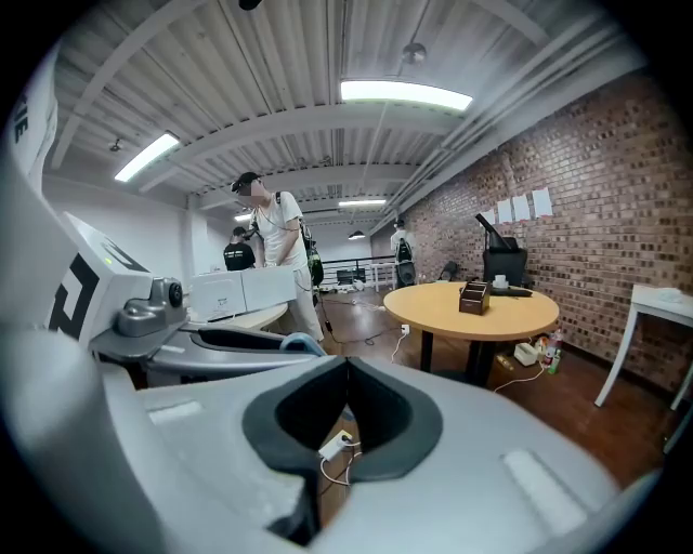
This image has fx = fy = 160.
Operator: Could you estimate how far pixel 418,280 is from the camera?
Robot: about 4.40 meters
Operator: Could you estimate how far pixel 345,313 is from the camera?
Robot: about 3.00 meters
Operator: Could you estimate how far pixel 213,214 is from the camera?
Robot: about 3.54 meters
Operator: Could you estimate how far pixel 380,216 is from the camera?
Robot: about 5.09 meters
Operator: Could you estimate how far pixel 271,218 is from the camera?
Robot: about 1.11 meters
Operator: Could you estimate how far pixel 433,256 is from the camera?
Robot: about 3.50 meters
